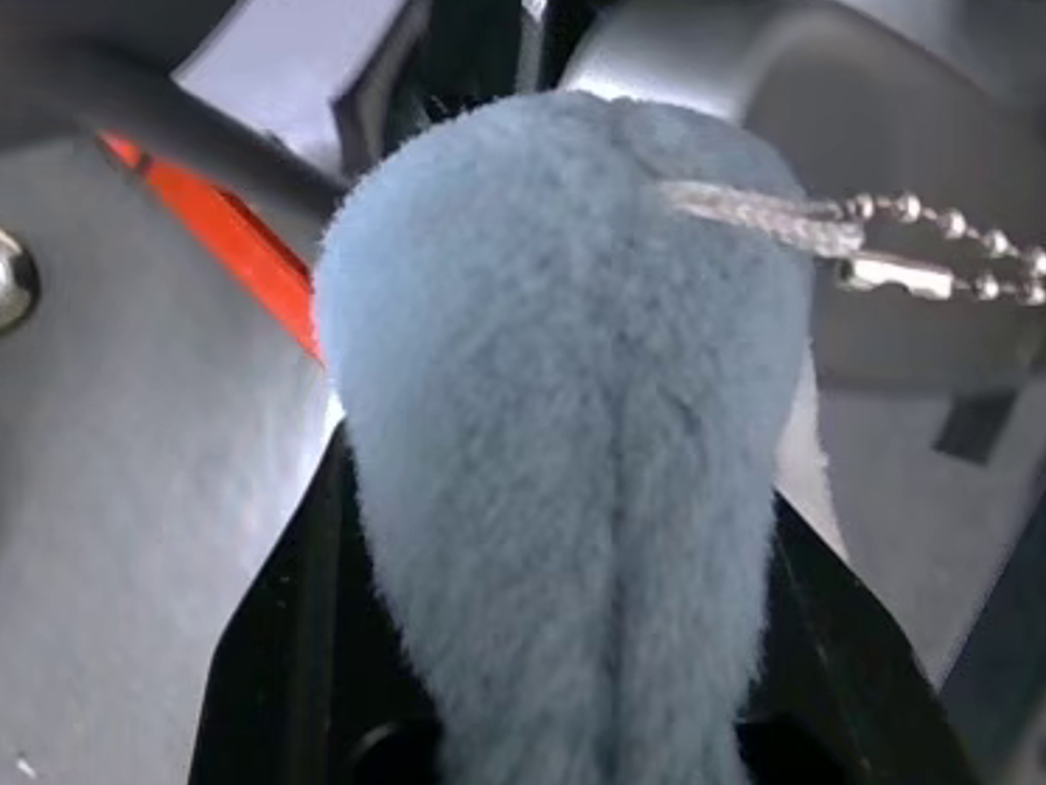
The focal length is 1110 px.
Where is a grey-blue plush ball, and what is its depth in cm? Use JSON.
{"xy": [556, 492], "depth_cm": 6.5}
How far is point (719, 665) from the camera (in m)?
0.06
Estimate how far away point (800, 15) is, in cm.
20.1
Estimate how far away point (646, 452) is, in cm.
6.6
